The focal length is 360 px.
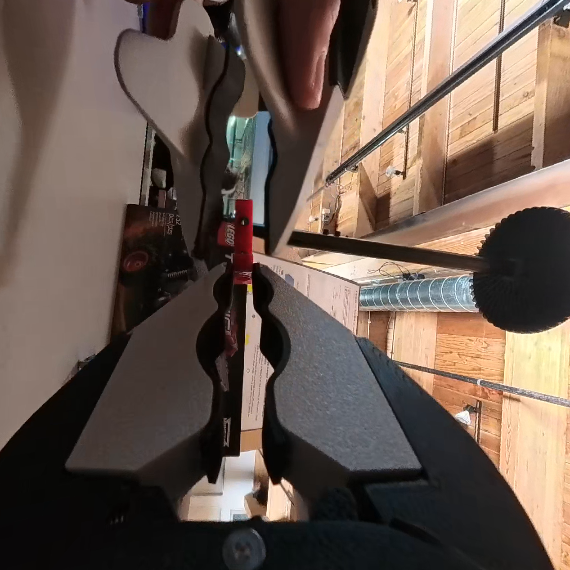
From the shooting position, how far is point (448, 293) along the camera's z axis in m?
2.645

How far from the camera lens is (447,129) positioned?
13.413 feet

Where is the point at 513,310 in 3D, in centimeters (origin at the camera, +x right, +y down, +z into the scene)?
(72.4, 9.1, 127.3)

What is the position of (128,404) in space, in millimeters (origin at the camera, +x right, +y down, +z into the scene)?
(-33, 25, 71)

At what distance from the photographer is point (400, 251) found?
112.3 centimetres

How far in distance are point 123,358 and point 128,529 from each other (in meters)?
0.042

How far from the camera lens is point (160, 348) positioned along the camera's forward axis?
0.086m

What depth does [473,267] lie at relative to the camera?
1.213m

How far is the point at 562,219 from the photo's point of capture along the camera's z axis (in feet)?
3.911

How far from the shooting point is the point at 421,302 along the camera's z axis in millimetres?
2949

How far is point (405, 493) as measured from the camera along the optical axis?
0.062 m

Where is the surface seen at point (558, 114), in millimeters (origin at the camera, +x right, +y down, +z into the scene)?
(1852, -1157, 2808)

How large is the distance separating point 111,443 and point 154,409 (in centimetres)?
1.0

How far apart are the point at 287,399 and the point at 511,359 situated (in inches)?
118.90

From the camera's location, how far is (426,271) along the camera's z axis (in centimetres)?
333.1
